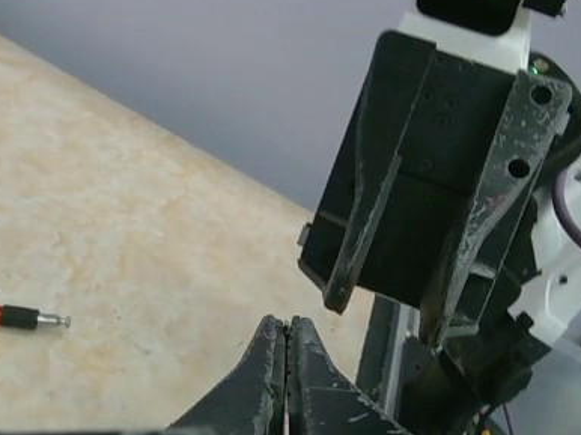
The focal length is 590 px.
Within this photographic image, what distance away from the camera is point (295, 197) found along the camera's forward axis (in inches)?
32.54

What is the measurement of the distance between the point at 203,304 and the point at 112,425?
0.162 meters

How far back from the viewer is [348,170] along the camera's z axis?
23.7cm

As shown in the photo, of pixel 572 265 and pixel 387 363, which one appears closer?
pixel 572 265

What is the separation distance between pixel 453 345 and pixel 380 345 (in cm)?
13.3

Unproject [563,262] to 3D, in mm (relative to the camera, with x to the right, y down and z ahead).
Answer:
(209, 35, 449)

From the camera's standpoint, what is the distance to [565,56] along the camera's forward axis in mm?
679

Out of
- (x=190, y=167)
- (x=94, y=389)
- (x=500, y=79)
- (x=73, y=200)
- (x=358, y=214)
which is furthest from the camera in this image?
(x=190, y=167)

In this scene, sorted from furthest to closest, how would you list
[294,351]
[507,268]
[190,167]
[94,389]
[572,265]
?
[190,167] → [572,265] → [94,389] → [507,268] → [294,351]

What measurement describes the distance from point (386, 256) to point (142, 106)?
0.662m

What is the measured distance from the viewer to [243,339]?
535 mm

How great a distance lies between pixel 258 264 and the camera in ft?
2.093

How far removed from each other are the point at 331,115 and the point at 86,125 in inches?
11.97

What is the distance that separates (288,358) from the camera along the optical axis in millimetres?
114

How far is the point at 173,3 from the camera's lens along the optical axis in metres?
0.764

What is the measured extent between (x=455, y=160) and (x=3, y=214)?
43.2 cm

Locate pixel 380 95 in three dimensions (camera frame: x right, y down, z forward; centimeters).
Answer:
(3.3, -4.5, 22.3)

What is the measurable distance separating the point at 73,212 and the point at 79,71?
1.134ft

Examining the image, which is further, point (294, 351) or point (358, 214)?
point (358, 214)

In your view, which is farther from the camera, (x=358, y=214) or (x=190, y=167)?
(x=190, y=167)

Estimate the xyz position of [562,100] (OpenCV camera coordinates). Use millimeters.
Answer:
(100, -43, 220)

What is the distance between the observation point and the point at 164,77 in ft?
2.646

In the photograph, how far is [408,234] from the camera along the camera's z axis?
24.0cm
